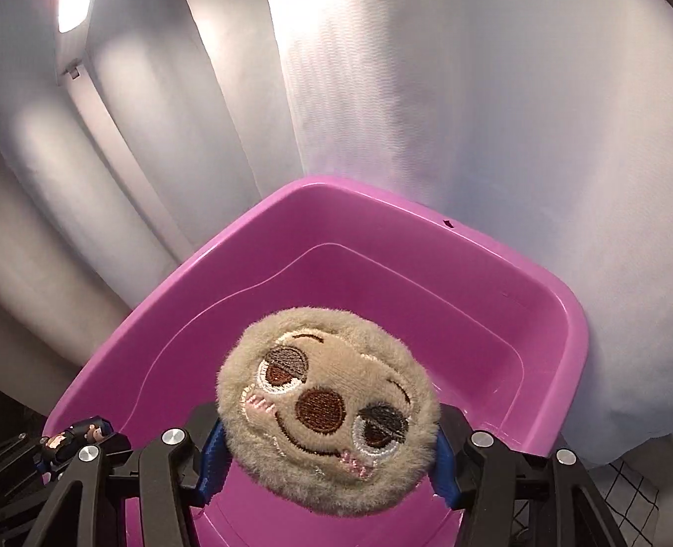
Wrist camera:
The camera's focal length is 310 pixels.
[request] Work out how far pixel x=445, y=220 is from pixel x=311, y=323. Use centimeters.
[reply] 12.9 cm
[request] Work out how far pixel x=256, y=470 is from pixel x=443, y=251. Use centimeters.
[reply] 17.0 cm
[request] Work out how far pixel x=320, y=417 is from pixel x=150, y=502. Use centimeters.
[reply] 5.0 cm
[request] What's the camera's distance to pixel x=443, y=251, in centimeters?
[reply] 19.4 cm
[request] What's the camera's distance to pixel x=291, y=189, in centimeters?
[reply] 24.3 cm
[request] camera to pixel x=150, y=502 distance pls
Use centimeters.
[reply] 4.4 cm
[request] Would pixel x=311, y=323 be farther from the viewpoint than pixel x=256, y=470?
[reply] yep
